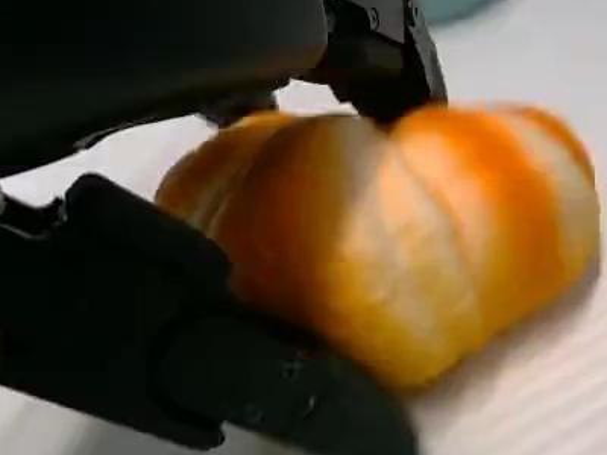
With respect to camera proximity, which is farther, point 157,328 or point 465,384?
point 465,384

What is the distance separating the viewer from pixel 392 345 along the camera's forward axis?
0.348 feet

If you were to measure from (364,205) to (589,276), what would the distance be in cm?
5.9

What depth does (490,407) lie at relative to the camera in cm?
11.8

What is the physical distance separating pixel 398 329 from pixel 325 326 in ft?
0.04

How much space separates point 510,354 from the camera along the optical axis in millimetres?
124

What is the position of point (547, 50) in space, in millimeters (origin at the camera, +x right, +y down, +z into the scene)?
(79, -58, 189)

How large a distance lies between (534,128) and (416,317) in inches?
1.87

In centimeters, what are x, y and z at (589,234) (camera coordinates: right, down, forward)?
(5.8, 0.1, 11.8)

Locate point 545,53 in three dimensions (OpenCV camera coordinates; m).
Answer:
(0.078, -0.056, 0.188)

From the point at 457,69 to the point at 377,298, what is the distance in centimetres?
12.4

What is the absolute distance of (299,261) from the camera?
0.10 metres

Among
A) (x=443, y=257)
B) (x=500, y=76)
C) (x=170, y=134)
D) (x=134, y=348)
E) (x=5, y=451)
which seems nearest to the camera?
(x=134, y=348)

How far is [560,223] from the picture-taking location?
114 mm

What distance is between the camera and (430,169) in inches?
4.38

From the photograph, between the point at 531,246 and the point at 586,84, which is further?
the point at 586,84

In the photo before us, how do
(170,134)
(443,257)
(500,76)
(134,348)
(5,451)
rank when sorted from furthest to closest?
(170,134) → (500,76) → (5,451) → (443,257) → (134,348)

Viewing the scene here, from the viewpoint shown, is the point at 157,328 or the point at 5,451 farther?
the point at 5,451

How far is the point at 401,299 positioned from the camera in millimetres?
104

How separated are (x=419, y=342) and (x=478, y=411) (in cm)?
2.4

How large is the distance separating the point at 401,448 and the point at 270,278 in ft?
0.12

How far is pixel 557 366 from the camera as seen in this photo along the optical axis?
4.66 inches

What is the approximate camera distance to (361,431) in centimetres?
10.0
